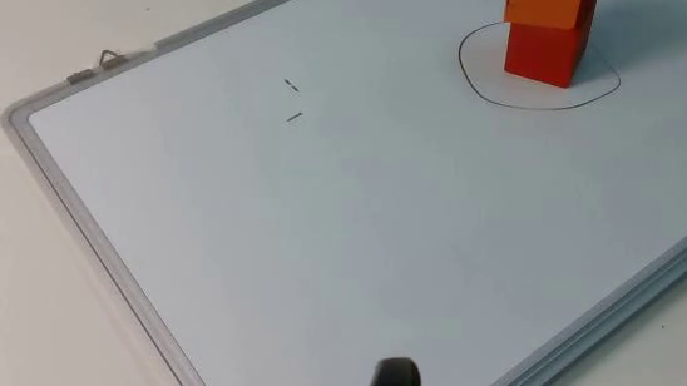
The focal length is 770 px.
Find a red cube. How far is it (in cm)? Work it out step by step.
Position in the image: (542, 53)
Opposite edges: (510, 24), (586, 42)
Size in pixels = sqrt((586 - 510)^2 + (42 - 24)^2) = 78 px
Real size ≈ 5.9 cm
Depth = focal length * real size / size in pixels = 770 * 5.9 / 78 = 58.2 cm
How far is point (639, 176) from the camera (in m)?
0.516
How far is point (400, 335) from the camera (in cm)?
43.9
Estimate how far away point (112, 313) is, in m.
0.454
